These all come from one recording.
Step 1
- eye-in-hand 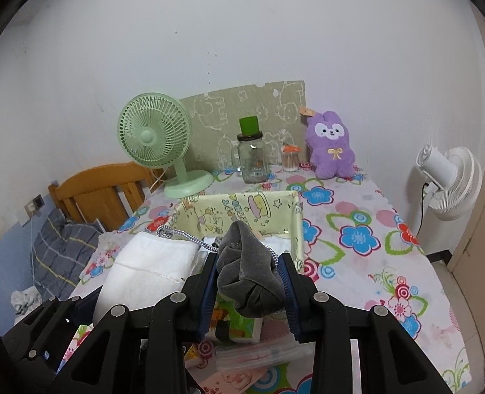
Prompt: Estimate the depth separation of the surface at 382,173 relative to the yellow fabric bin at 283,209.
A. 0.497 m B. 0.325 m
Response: B

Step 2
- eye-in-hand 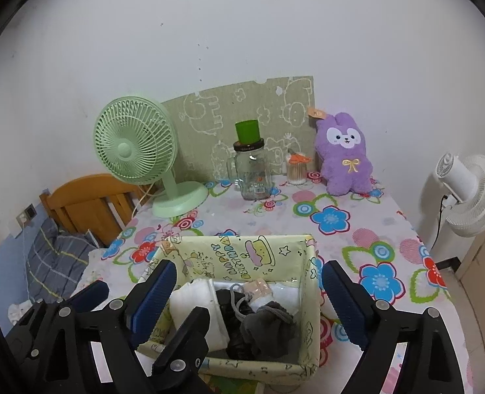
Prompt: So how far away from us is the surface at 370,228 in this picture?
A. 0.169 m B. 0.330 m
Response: B

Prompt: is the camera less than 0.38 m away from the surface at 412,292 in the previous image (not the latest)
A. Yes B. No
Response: A

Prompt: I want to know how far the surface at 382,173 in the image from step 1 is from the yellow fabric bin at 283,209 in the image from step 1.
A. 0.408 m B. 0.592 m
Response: B

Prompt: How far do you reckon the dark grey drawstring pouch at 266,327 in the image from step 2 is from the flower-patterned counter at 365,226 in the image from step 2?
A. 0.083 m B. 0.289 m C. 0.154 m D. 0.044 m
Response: B

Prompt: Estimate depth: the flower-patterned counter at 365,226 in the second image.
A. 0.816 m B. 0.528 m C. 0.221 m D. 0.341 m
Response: D

